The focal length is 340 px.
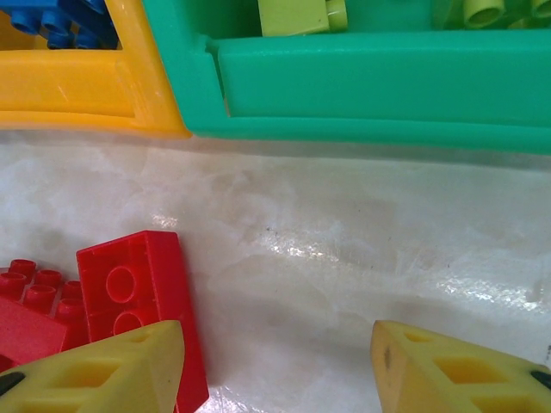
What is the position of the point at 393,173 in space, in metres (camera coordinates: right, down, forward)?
(0.041, -0.013, 0.119)

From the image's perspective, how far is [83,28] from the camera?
13.9cm

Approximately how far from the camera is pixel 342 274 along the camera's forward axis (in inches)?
4.74

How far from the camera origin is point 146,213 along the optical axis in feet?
0.47

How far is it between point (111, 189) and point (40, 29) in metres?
0.07

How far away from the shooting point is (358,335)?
117mm

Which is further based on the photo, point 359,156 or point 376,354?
point 359,156

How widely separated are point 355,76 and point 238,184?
6.6 centimetres

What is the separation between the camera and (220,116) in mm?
98

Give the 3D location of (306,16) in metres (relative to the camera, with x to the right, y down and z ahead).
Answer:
(0.009, -0.054, 0.095)

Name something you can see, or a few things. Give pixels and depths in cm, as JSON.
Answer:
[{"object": "green bin", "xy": [362, 86], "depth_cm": 8.4}, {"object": "red bricks", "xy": [142, 288], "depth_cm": 12.1}]

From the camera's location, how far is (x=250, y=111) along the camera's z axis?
0.310 ft

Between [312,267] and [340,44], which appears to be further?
[312,267]

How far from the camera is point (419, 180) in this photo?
116 millimetres

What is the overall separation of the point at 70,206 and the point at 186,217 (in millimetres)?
62

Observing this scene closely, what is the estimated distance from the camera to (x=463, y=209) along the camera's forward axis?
0.366ft

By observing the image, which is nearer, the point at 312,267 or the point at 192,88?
the point at 192,88

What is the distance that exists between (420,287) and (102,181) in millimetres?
139
